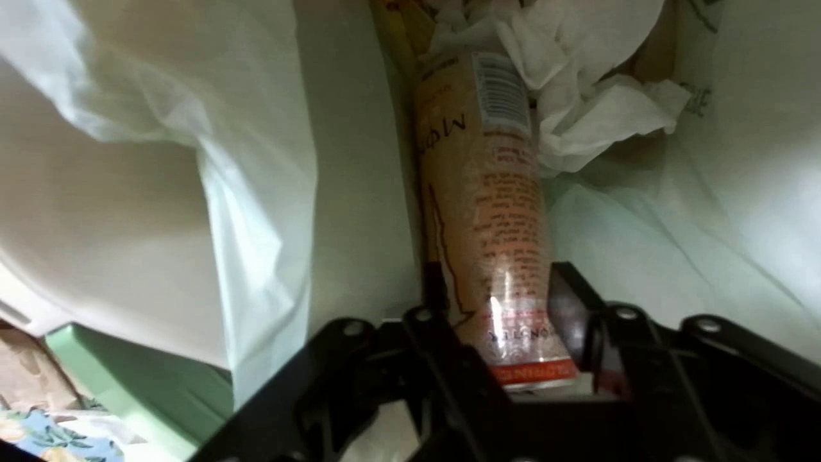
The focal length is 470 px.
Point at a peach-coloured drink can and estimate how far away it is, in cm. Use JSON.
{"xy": [487, 212], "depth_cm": 15.0}
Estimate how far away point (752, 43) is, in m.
0.16
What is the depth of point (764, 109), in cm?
16.4
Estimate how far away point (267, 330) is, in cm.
11.0
